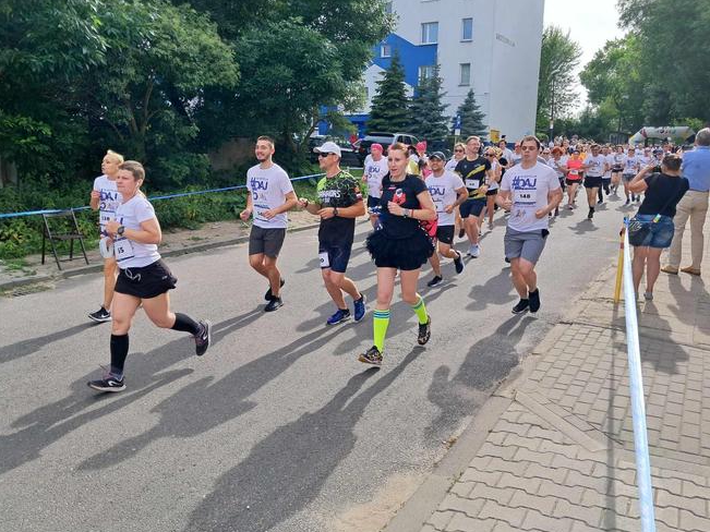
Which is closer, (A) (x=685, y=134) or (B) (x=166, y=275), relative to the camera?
(B) (x=166, y=275)

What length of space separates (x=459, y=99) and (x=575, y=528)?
45282 mm

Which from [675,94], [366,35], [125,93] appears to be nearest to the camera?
[125,93]

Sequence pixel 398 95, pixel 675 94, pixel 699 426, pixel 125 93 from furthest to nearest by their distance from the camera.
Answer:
pixel 675 94 > pixel 398 95 > pixel 125 93 > pixel 699 426

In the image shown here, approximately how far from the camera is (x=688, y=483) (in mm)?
3577

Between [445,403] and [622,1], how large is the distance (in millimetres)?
51922

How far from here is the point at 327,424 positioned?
14.6 feet

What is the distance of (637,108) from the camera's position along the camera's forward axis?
66208mm

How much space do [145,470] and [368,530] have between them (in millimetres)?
1477

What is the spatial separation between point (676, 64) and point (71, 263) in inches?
1828

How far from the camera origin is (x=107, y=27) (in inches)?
424

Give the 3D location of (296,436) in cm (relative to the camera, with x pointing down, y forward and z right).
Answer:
(118, 427, -41)

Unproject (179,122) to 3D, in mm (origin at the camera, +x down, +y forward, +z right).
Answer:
(-3347, 14376, -4097)

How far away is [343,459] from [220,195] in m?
12.2

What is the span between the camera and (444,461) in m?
3.92

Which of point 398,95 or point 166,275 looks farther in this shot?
point 398,95

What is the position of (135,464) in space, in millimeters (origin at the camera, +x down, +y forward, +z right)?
(1250, 3867, -1377)

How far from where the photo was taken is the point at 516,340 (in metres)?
6.35

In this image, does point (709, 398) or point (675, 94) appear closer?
point (709, 398)

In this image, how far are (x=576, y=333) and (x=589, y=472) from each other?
2.91 m

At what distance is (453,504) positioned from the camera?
3.41 m

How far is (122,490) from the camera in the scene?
11.8 feet

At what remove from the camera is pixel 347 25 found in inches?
789
